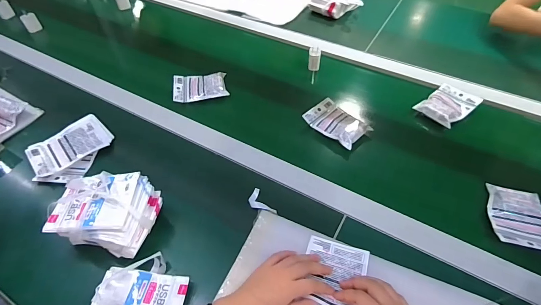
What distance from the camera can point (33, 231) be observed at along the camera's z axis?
0.569 meters

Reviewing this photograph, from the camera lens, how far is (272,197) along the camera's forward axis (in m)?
0.599

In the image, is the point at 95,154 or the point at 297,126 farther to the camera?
the point at 297,126

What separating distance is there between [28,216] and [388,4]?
3.799 ft

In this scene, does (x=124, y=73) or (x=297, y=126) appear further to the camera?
(x=124, y=73)

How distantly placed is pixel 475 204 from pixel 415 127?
0.216 meters

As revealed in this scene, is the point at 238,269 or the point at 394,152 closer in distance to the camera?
the point at 238,269

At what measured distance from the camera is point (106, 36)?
5.057ft

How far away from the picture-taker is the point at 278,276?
0.453 metres

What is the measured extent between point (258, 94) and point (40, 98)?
24.45 inches

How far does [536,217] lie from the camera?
1.786ft

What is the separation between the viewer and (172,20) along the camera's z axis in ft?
5.016

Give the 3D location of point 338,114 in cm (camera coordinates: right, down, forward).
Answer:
(15.5, -8.6, 71.6)

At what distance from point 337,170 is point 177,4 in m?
0.791

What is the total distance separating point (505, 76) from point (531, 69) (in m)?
0.098

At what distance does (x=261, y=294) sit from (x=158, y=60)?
1508mm

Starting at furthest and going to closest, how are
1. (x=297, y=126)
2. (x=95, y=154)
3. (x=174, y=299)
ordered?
(x=297, y=126)
(x=95, y=154)
(x=174, y=299)

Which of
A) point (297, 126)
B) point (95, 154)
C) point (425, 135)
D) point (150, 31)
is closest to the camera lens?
point (95, 154)

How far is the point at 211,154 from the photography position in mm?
665

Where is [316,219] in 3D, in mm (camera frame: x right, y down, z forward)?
(82, 121, 567)

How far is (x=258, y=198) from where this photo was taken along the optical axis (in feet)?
1.958

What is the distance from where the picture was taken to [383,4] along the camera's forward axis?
1.073m

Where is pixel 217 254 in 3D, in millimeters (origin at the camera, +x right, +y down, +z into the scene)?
(-90, 174, 542)
